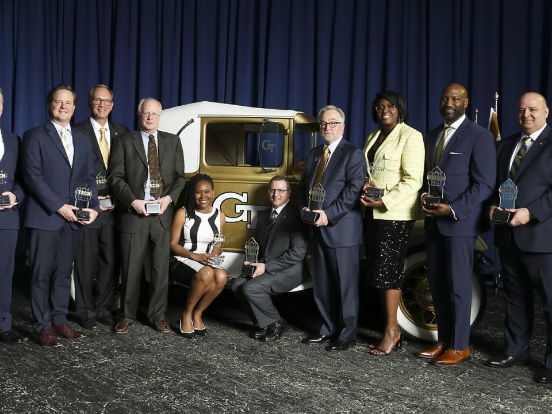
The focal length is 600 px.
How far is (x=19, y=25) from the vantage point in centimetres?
828

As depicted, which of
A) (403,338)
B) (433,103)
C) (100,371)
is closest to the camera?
(100,371)

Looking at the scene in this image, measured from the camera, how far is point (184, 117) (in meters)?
5.15

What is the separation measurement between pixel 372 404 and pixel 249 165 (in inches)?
90.7

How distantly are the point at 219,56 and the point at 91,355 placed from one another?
4740 millimetres

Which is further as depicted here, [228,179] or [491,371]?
[228,179]

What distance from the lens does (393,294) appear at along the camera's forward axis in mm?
4405

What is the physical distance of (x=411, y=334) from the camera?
4794 millimetres

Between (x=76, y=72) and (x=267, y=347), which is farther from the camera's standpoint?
(x=76, y=72)

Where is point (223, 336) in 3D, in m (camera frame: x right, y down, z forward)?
(-0.42, 1.03, 4.78)

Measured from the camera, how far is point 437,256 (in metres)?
4.25

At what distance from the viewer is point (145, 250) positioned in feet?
15.6

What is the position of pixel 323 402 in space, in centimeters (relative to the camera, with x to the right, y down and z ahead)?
(28, 115, 352)

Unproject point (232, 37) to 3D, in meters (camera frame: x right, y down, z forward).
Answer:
(-0.58, -2.22, 7.79)

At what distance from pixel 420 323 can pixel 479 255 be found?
75cm

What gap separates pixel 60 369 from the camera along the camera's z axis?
12.8ft

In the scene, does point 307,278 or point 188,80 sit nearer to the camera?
point 307,278

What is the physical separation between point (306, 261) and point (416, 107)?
3258 mm

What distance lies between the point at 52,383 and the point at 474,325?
3.19 m

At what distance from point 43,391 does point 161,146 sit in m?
2.05

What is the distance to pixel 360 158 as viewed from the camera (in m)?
4.41

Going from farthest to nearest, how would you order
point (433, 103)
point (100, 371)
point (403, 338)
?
1. point (433, 103)
2. point (403, 338)
3. point (100, 371)

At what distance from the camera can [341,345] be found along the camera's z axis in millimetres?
4484
